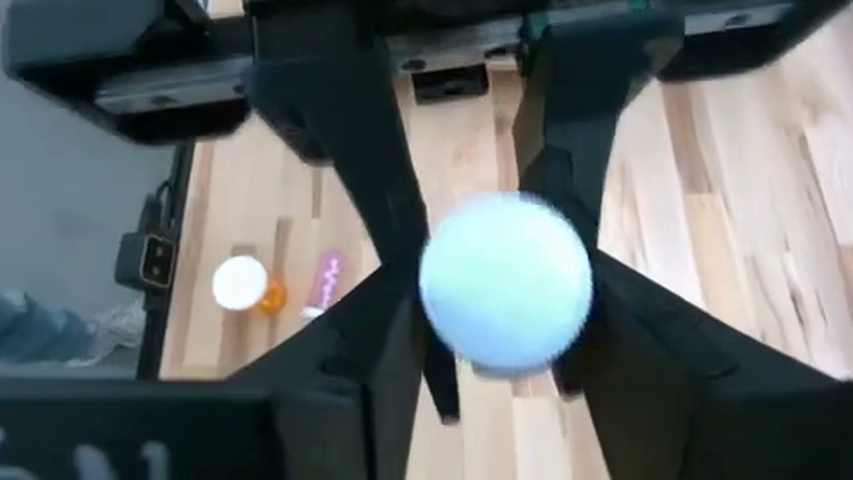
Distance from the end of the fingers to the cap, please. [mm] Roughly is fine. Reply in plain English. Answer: The cap sits 27 millimeters from the gripper's fingertips.
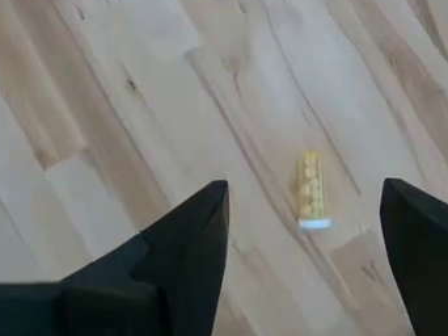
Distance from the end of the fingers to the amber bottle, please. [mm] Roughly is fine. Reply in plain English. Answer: The amber bottle sits 260 millimeters from the gripper's fingertips.
